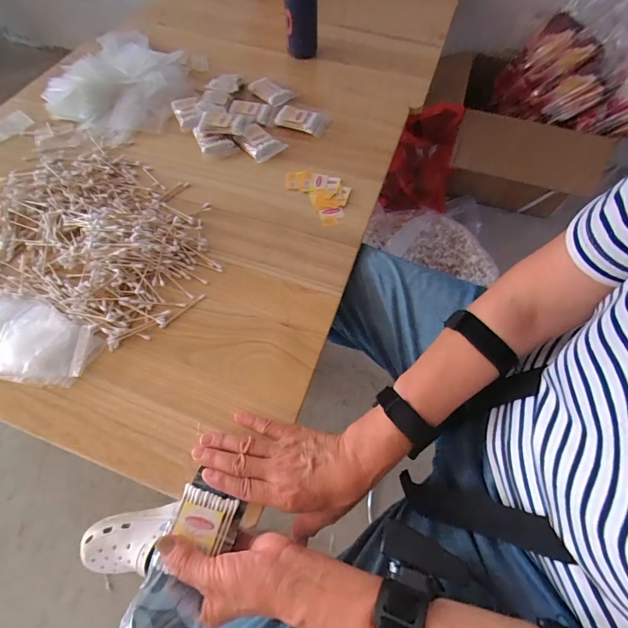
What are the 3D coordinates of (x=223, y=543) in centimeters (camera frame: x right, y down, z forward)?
(-8.8, 21.9, 35.0)

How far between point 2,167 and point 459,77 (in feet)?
3.937

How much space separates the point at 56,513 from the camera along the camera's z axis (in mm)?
815

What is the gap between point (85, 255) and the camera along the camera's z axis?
0.488 meters

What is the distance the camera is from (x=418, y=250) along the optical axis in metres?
1.053

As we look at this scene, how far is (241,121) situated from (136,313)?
406 mm

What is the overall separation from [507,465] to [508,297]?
0.486ft

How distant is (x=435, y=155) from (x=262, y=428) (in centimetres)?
108.2

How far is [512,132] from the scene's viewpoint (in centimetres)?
105.2

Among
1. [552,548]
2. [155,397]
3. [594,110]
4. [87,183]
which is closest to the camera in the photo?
[552,548]

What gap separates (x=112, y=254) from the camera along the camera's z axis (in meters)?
0.479

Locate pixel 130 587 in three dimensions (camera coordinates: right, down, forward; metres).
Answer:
(-0.372, 0.553, 0.736)

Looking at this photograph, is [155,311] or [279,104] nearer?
[155,311]

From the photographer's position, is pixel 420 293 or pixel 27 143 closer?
pixel 420 293

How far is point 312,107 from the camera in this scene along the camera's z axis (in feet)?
2.341

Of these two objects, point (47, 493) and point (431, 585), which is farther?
point (47, 493)

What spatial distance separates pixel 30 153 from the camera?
2.059 feet

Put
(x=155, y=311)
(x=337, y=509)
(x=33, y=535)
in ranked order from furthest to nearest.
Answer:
(x=33, y=535)
(x=155, y=311)
(x=337, y=509)

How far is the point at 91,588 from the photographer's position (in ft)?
2.412

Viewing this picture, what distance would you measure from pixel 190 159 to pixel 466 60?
95.1 cm

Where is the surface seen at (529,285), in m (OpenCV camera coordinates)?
(0.181, -0.024, 0.316)

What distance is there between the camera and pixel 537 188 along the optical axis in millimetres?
1202

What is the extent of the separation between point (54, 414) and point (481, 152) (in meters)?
1.183
